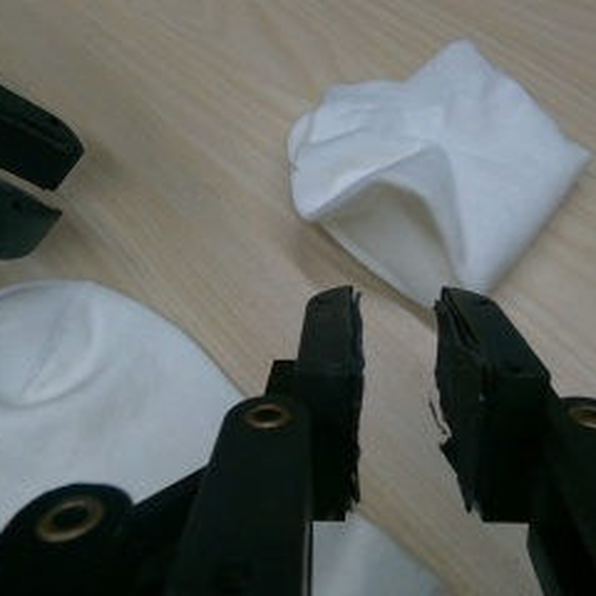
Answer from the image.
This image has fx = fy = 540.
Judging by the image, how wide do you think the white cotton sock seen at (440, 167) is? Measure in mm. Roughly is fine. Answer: About 89 millimeters.
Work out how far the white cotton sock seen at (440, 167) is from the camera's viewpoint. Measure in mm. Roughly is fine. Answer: The depth is 171 millimeters.
